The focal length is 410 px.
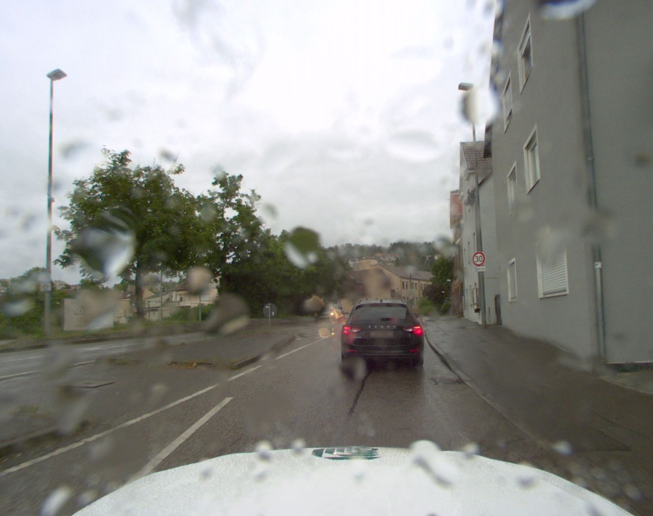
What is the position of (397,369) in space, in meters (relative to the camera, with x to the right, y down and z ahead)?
(1.38, 2.15, 7.75)

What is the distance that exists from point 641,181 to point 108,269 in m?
19.7

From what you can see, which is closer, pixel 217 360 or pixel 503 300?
pixel 217 360

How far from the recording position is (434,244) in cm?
1698

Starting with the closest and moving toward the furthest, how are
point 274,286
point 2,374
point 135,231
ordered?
point 2,374 → point 135,231 → point 274,286

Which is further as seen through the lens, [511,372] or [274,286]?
[274,286]

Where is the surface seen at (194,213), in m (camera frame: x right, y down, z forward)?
(-7.22, -2.30, 22.82)

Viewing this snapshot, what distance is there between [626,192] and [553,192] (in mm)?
1745

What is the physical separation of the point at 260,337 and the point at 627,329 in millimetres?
10932

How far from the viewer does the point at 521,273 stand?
1193cm

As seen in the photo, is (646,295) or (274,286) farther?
(274,286)

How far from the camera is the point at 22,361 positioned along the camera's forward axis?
10.1 m

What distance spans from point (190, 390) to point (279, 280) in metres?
26.7

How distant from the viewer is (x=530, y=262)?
1083 cm

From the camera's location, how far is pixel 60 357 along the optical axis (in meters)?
10.8

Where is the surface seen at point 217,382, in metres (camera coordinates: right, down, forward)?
(-1.90, 2.15, 7.04)

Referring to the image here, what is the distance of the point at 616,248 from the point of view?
272 inches

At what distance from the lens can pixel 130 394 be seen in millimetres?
6157

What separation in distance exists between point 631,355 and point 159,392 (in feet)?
25.5

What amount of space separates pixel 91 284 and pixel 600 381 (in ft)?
66.6

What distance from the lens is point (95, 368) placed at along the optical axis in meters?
8.75

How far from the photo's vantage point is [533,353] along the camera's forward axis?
8.59m

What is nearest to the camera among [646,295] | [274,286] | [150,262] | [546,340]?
[646,295]
